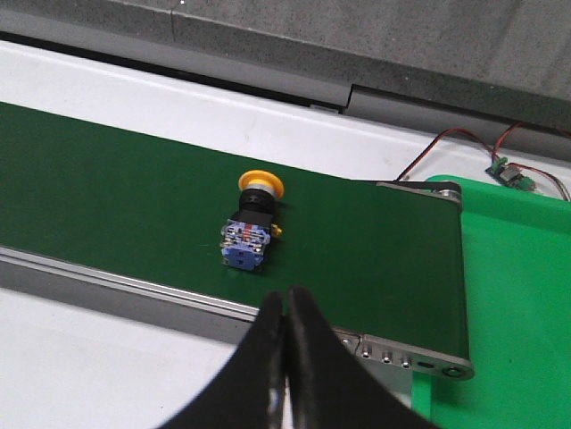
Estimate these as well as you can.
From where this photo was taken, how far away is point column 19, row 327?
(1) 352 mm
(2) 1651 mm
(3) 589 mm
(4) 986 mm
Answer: 1
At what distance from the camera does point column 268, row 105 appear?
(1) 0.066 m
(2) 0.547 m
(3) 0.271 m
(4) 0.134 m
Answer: 2
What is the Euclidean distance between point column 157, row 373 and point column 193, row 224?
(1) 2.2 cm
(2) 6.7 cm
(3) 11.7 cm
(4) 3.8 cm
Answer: 3
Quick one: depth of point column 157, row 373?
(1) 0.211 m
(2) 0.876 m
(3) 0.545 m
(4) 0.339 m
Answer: 4
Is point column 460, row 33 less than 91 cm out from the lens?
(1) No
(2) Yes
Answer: 2
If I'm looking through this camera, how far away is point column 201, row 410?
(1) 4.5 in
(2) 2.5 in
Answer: 2
